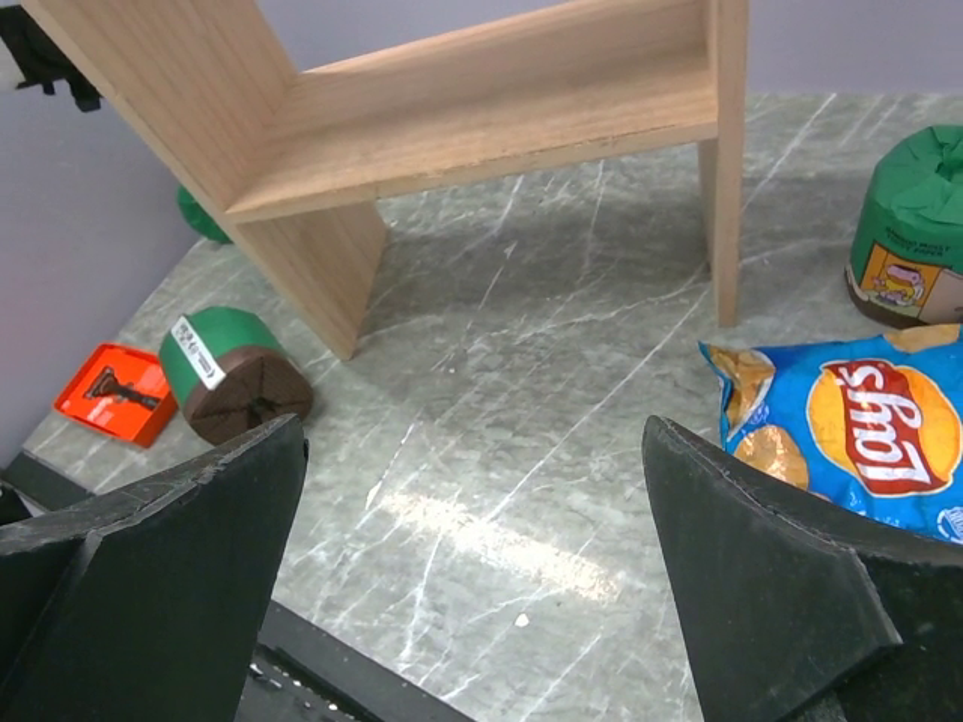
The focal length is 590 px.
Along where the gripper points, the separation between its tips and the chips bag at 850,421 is 149 millimeters.
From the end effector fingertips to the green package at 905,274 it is 425 millimeters.
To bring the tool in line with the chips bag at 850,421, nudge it right.
